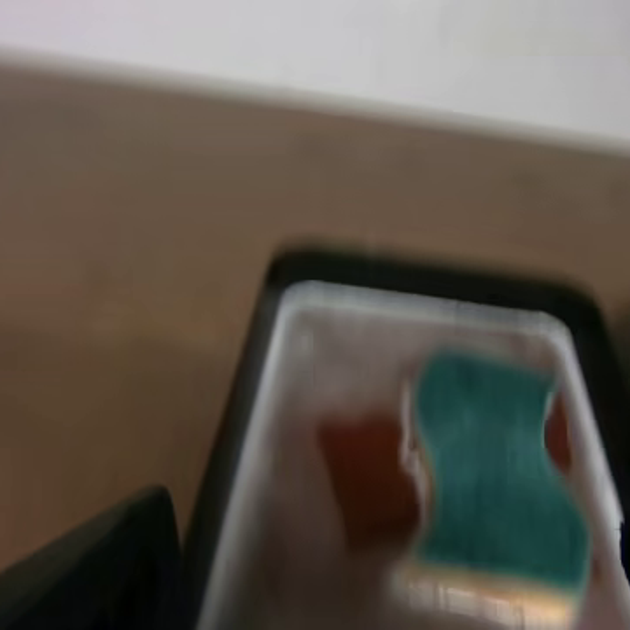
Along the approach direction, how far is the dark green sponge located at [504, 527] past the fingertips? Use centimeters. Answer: 10.7 centimeters.
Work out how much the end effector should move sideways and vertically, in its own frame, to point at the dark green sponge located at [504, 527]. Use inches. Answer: Move 1.8 inches to the right and 4.5 inches down.
